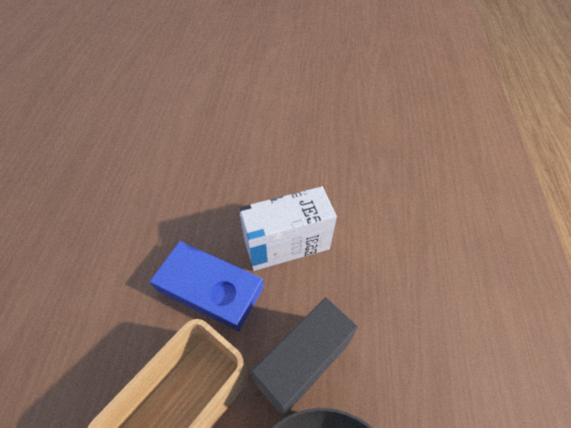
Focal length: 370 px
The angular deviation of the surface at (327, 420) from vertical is 27°.
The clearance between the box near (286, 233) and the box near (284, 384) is 5.5 cm.
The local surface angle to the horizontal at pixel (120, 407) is 90°.
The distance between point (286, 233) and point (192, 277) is 8.2 cm.
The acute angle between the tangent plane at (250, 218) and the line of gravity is 90°.
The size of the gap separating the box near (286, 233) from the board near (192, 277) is 0.9 cm.
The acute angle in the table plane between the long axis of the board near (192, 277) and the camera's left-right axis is 26°.
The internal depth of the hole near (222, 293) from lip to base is 0.7 cm.
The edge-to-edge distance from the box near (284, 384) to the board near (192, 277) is 3.6 cm.
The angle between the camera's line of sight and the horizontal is 56°.
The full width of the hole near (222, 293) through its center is 2.0 cm.
